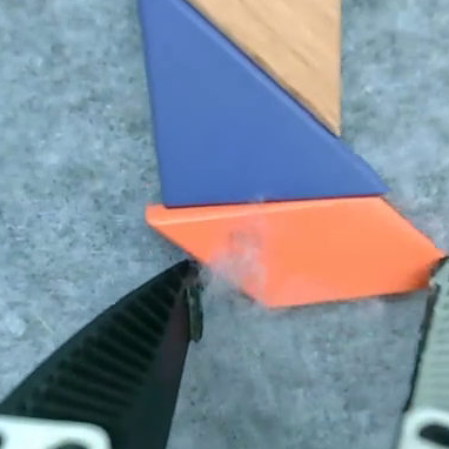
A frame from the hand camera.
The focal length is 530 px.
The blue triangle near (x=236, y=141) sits 0.102m from the camera.
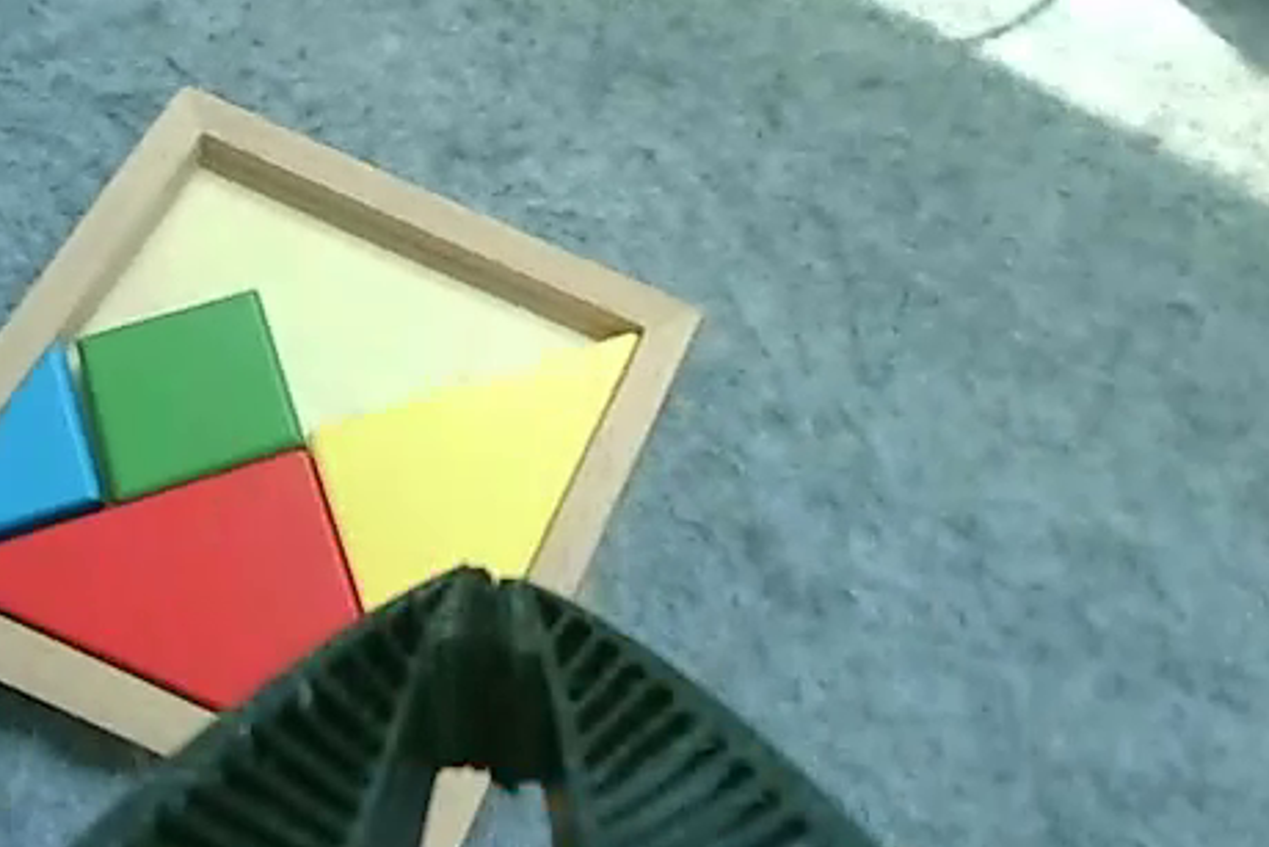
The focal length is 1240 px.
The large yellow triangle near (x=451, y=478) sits 0.229m from the camera.
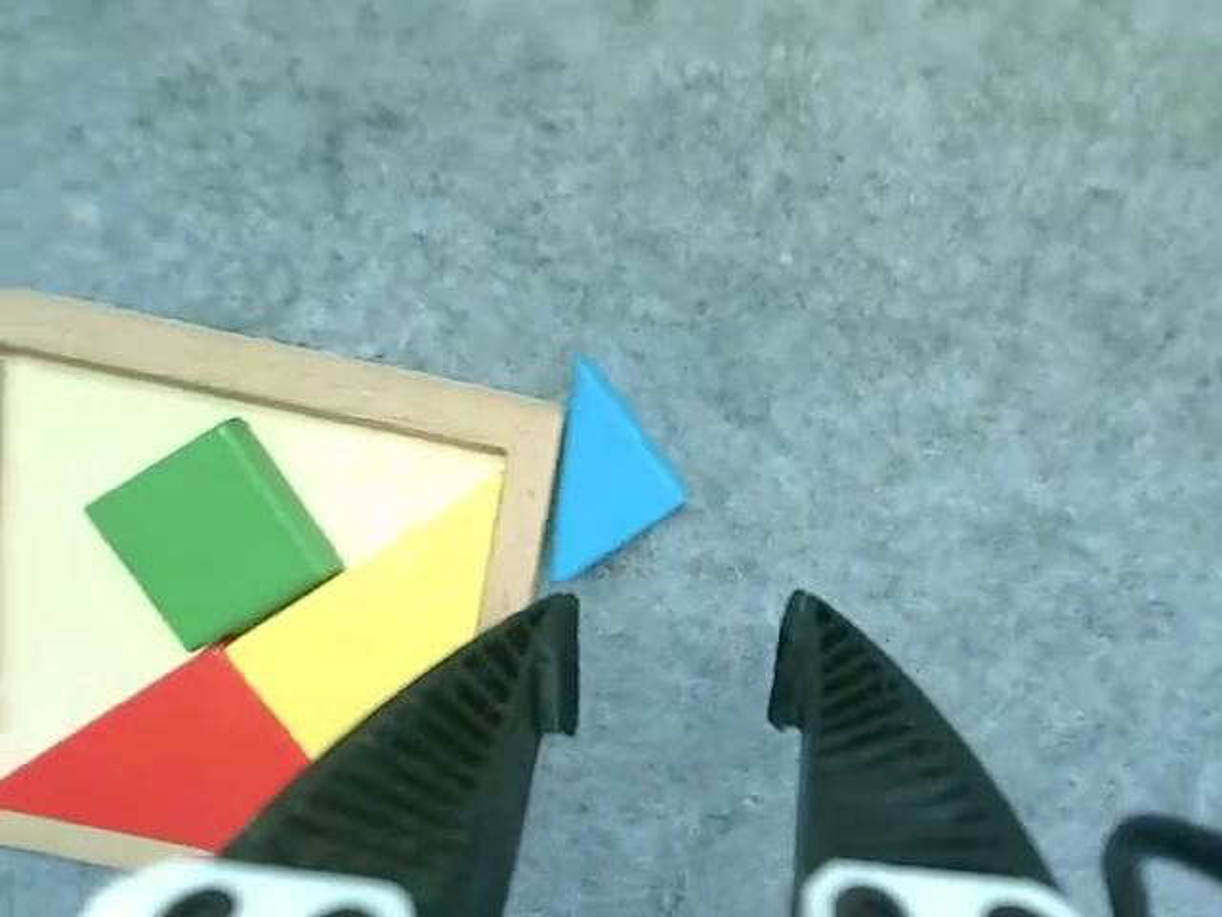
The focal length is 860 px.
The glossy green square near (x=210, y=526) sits 0.163m from the camera.
